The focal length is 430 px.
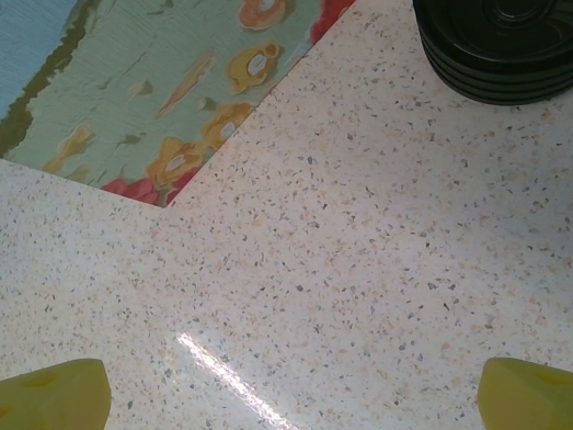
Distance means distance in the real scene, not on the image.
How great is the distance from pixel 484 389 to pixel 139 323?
0.235 metres

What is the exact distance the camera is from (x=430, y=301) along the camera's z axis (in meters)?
0.215

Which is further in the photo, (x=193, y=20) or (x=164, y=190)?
(x=164, y=190)

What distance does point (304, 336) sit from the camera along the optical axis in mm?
237

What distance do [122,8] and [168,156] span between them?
3.68 inches

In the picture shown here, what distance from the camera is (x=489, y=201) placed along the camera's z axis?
0.213m

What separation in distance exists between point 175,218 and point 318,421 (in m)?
0.150

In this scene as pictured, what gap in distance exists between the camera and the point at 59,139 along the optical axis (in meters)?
0.193

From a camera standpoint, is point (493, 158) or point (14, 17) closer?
point (14, 17)

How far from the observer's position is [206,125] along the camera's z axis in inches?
9.95

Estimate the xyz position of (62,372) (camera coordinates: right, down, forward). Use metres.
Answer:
(-0.043, 0.030, 0.081)

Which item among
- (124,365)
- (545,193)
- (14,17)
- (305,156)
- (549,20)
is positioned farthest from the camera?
(124,365)

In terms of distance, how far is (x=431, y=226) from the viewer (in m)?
0.221

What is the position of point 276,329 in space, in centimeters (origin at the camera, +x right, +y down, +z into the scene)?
(-0.6, 6.5, 24.3)

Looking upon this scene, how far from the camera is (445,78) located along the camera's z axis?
0.209 m

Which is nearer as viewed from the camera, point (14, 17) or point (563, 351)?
point (14, 17)

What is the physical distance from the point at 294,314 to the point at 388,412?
2.75 inches

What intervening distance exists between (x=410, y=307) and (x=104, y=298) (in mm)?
202

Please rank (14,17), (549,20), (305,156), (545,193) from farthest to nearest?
(305,156) > (545,193) > (549,20) > (14,17)

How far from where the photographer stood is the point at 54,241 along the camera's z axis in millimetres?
319

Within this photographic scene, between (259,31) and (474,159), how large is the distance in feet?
0.431

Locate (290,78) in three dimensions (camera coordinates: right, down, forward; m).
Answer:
(0.003, -0.084, 0.266)

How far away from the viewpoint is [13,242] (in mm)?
335
